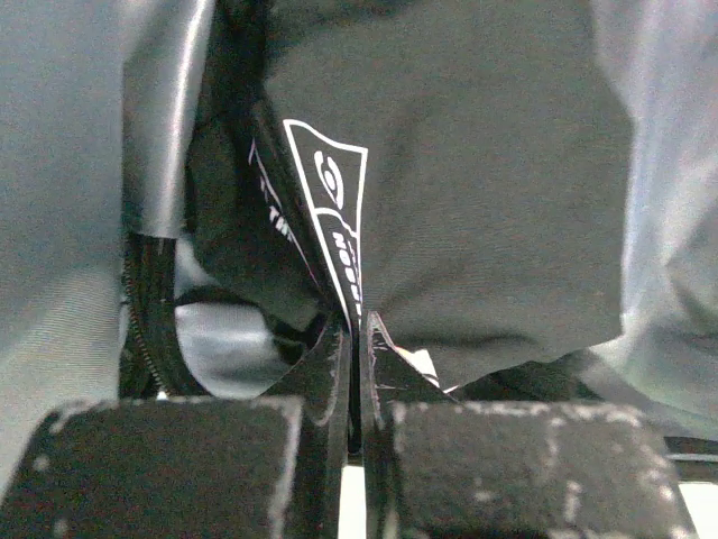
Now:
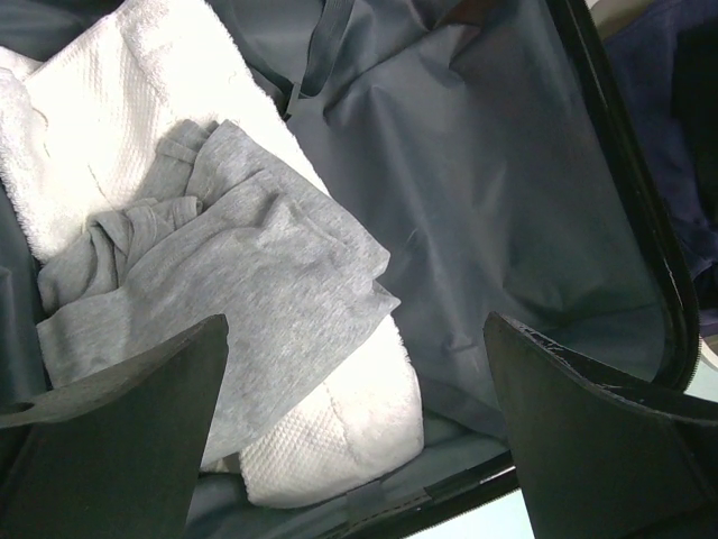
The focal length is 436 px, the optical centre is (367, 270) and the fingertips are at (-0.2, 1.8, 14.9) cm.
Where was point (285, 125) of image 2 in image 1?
out of view
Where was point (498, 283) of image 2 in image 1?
[664, 260]
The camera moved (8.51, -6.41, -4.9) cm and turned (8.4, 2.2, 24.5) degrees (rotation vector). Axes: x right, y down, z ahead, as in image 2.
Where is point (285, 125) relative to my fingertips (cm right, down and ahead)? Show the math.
In image 1: out of view, so can't triangulate
Estimated depth: about 33.3 cm
Right of the camera: about -6.4 cm
Down from the camera: about -11.2 cm
From the fingertips = (right, down, depth) - fingertips = (-6.4, -11.2, 33.3) - (-0.2, 1.8, 14.9) = (-6.2, -13.0, 18.4) cm
Between the fingers? no
